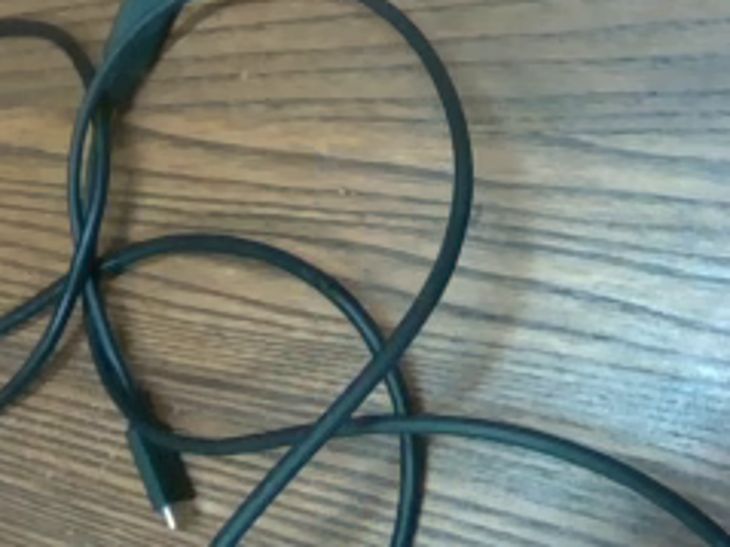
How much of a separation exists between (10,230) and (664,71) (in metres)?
0.20

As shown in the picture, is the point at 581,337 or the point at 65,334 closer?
the point at 581,337

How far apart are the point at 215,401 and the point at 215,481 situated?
0.070ft

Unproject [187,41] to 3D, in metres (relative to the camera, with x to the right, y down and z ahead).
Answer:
(-0.053, -0.068, 0.288)

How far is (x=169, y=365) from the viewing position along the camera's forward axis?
0.906 ft

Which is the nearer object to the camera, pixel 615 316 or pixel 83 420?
pixel 615 316

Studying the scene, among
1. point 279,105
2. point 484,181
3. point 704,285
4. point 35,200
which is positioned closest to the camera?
point 704,285

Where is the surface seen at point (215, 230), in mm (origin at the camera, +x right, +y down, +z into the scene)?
(-42, -12, 276)

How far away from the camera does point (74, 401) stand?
286 mm

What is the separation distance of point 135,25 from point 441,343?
0.419 ft

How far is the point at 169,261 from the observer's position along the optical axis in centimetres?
28.0

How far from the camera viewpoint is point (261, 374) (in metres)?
0.27

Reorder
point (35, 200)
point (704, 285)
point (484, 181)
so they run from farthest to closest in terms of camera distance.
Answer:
1. point (35, 200)
2. point (484, 181)
3. point (704, 285)

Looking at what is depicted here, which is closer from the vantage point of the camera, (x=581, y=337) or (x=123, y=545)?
(x=581, y=337)

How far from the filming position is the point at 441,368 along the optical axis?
248 mm

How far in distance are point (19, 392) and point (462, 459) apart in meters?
0.14

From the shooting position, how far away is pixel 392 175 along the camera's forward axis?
259 millimetres

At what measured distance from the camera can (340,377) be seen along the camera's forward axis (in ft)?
0.84

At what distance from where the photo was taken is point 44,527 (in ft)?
0.94

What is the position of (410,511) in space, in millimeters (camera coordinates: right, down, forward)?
(10, 57, 243)

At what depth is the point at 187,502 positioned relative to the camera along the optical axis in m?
0.27

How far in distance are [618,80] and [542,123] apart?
0.065 ft

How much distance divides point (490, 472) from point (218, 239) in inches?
3.73
